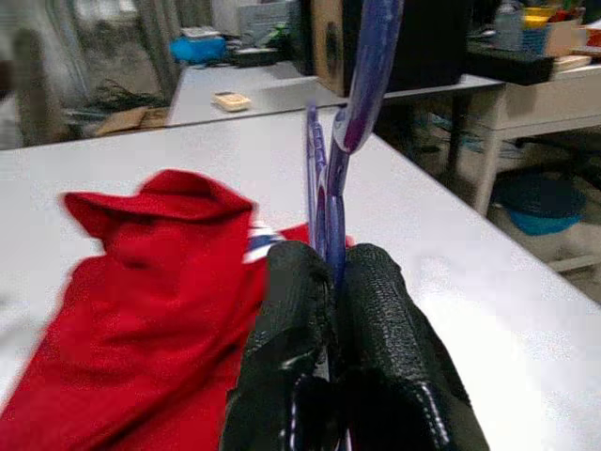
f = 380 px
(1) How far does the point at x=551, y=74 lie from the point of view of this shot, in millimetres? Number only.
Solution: 732
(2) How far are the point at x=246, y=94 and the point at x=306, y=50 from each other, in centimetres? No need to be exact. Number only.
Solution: 20
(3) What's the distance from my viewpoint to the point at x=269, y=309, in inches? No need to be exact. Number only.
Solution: 3
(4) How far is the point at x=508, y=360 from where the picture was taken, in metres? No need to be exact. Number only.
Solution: 0.22
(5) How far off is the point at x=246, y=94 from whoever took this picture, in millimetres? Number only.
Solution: 856
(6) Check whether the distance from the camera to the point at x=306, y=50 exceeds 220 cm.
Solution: no
